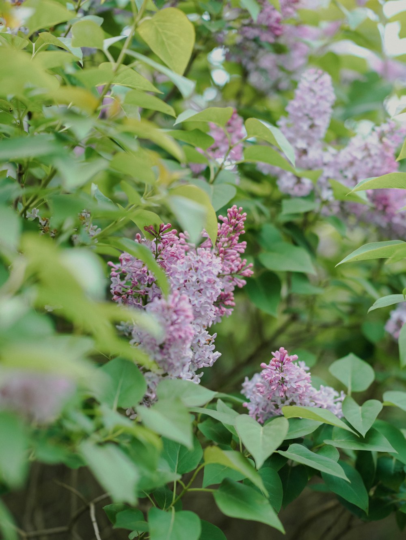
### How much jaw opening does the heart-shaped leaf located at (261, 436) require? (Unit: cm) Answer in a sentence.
For the heart-shaped leaf located at (261, 436), the width is 3.8 centimeters.

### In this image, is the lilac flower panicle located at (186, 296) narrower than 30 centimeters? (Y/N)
Y

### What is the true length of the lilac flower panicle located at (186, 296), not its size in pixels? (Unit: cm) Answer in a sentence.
At full length, the lilac flower panicle located at (186, 296) measures close to 20.6 centimeters.

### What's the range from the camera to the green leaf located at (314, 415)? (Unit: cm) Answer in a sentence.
The distance between the camera and the green leaf located at (314, 415) comes out to 65.5 centimeters.

